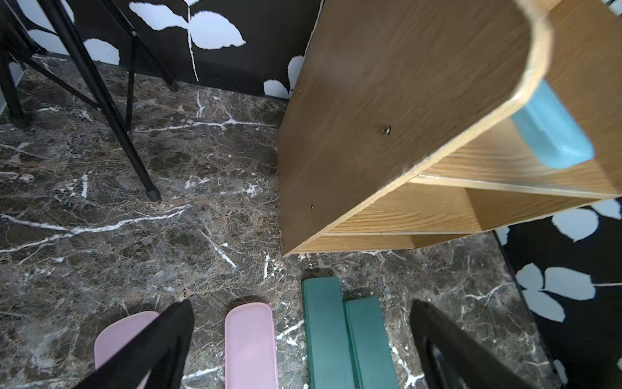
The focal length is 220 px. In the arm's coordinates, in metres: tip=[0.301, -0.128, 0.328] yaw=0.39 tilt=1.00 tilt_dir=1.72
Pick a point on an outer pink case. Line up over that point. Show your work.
Outer pink case: pixel (249, 327)
Spot straight below the gripper: (239, 312)
Offset right in the image ≈ 0.017 m
Offset up in the image ≈ -0.019 m
Image right, in the arm's axes = (cos(yaw), sin(yaw)) = (cos(0.39), sin(0.39)) = (0.925, 0.380)
Image up, in the arm's axes = (-sin(yaw), cos(yaw)) = (-0.380, 0.925)
Move = offset right × image right + offset up × image up = 0.017 × (0.925, 0.380) + (-0.019) × (-0.380, 0.925) = (0.023, -0.011) m
Target = tip + move = (0.301, -0.128) + (0.023, -0.011) = (0.324, -0.139) m
Length of the move = √(0.023² + (-0.011)²) = 0.025 m
Lined up to begin with (within 0.02 m)? 0.025 ≥ 0.02, so no
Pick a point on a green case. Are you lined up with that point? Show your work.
Green case: pixel (329, 361)
Spot straight below the gripper: (239, 312)
Offset right in the image ≈ 0.146 m
Offset up in the image ≈ -0.065 m
Image right, in the arm's axes = (cos(yaw), sin(yaw)) = (cos(0.39), sin(0.39)) = (0.925, 0.380)
Image up, in the arm's axes = (-sin(yaw), cos(yaw)) = (-0.380, 0.925)
Move = offset right × image right + offset up × image up = 0.146 × (0.925, 0.380) + (-0.065) × (-0.380, 0.925) = (0.160, -0.005) m
Target = tip + move = (0.301, -0.128) + (0.160, -0.005) = (0.461, -0.133) m
Length of the move = √(0.160² + (-0.005)²) = 0.160 m
Lined up (within 0.02 m)? 0.160 ≥ 0.02, so no
